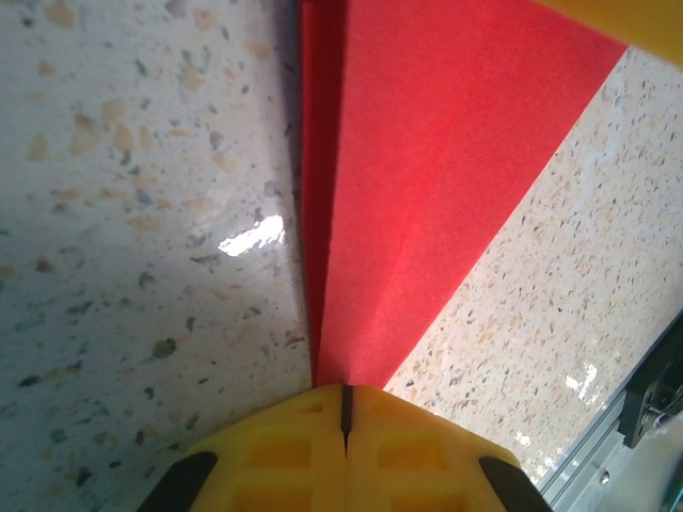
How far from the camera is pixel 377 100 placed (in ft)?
0.229

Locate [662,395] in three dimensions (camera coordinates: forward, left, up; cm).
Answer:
(28.1, -21.9, -9.6)

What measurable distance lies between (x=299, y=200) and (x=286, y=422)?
0.039 metres

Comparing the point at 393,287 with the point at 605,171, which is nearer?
the point at 393,287

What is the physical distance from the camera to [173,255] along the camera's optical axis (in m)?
0.061

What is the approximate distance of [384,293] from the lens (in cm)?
8.8

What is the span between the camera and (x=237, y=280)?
0.226ft

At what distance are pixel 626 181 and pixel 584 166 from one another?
0.040 meters

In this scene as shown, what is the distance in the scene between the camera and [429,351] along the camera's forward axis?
111 mm

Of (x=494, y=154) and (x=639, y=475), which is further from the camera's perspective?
(x=639, y=475)

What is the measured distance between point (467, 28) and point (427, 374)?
8.4 cm

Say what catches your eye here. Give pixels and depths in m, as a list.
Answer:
- red paper [427, 159]: 0.082 m

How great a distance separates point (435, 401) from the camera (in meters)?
0.121

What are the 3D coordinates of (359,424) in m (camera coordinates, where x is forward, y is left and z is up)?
(0.072, -0.003, -0.029)

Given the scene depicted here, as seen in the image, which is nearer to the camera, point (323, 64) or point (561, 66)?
point (323, 64)

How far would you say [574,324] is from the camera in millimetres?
170

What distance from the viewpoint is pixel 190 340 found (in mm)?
67

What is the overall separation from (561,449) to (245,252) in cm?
22.6
